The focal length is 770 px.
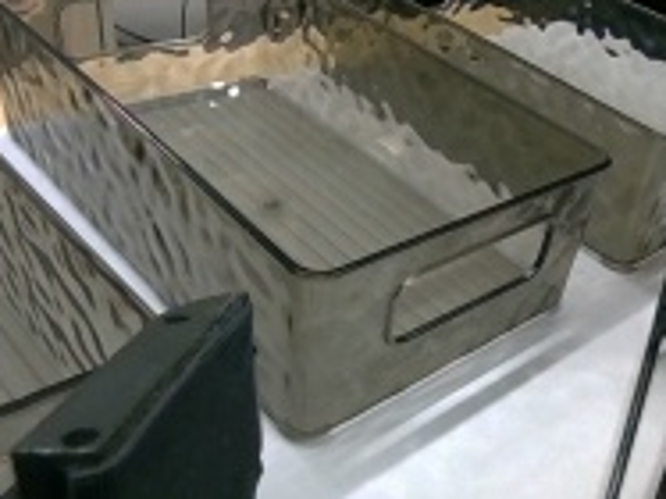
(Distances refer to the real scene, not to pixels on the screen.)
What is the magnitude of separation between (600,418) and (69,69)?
0.25m

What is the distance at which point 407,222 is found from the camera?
0.39 meters

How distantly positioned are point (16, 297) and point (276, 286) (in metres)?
0.12

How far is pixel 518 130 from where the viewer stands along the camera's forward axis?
339 millimetres

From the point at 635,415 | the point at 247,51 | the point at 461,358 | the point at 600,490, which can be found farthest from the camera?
the point at 247,51

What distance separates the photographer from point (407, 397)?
29.4cm

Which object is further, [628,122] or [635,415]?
[628,122]

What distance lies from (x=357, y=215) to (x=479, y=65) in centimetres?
10.4

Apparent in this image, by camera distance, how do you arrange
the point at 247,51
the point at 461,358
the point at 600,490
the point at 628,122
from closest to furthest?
the point at 600,490, the point at 461,358, the point at 628,122, the point at 247,51

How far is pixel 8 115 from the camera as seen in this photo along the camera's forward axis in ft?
1.37

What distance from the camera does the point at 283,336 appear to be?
25.0cm

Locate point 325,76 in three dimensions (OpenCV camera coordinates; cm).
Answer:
(-0.2, -9.7, 44.7)

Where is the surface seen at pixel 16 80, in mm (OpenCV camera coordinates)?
(-141, -76, 385)

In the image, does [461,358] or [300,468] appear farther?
[461,358]

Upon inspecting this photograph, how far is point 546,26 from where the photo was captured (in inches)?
21.17

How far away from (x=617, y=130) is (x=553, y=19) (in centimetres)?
21.8

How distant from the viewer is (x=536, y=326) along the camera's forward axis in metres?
0.33

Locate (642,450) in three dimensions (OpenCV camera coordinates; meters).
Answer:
(0.118, 0.077, 0.277)

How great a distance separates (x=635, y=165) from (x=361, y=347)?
16.9cm

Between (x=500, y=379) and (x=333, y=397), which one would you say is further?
(x=500, y=379)

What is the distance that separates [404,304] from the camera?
33.4 centimetres

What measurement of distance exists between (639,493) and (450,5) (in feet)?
1.33

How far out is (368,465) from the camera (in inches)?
10.52
